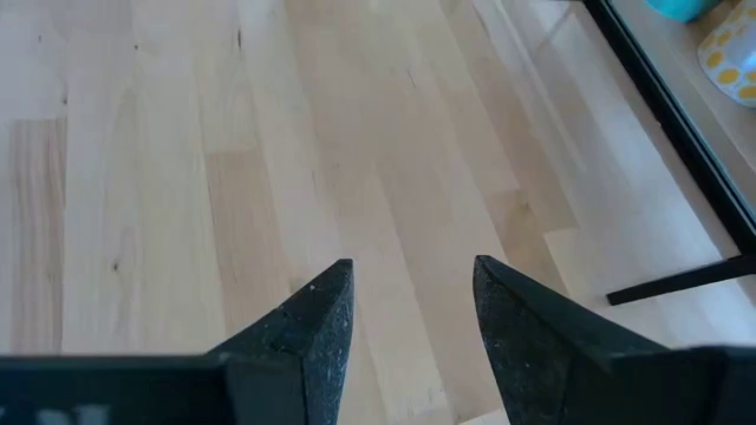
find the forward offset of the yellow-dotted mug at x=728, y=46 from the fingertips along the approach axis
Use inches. I'd say 6.9 in.
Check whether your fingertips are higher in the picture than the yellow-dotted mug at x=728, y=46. No.
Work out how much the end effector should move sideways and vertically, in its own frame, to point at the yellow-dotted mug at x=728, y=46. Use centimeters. The gripper should go 21.8 cm right and 7.1 cm up.
